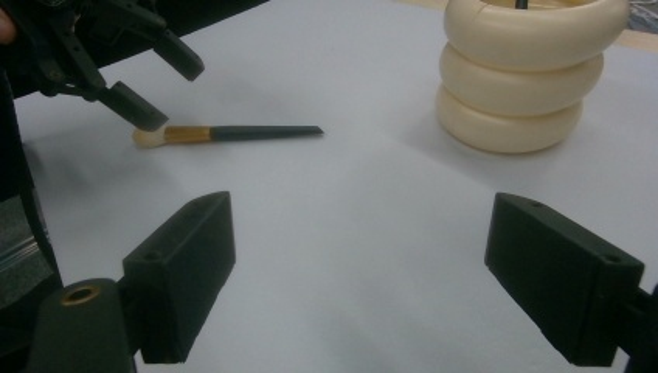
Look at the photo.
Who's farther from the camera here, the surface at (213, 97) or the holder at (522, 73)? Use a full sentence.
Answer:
Of the surface at (213, 97) and the holder at (522, 73), the one farther from the camera is the surface at (213, 97).
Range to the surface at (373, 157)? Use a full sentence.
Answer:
The distance between the lens and the surface at (373, 157) is 0.272 m.
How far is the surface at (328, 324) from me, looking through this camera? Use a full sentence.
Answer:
The camera is separated from the surface at (328, 324) by 0.181 m.
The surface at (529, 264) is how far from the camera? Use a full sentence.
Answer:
The camera's distance to the surface at (529, 264) comes out to 0.084 m.
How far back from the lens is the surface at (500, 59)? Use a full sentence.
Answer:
As far as I can tell, the surface at (500, 59) is 0.204 m from the camera.
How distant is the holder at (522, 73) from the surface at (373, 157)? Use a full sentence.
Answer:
Measured point to point, the surface at (373, 157) and the holder at (522, 73) are 0.116 m apart.
